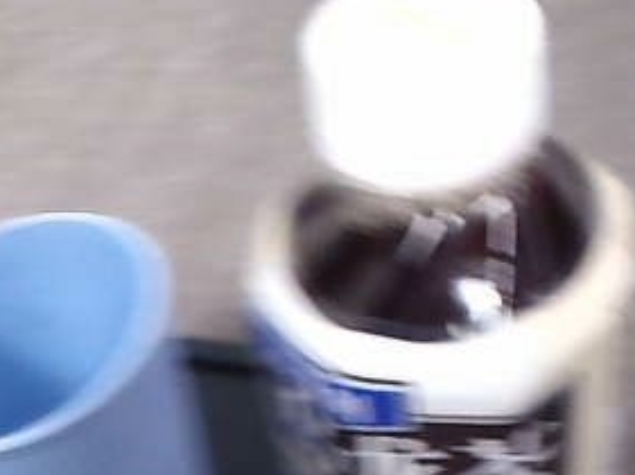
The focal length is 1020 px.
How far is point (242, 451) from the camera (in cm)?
33.8
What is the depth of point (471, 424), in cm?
15.8
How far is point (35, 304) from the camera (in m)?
0.29
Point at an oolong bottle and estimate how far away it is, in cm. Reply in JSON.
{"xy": [439, 381], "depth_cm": 15.2}
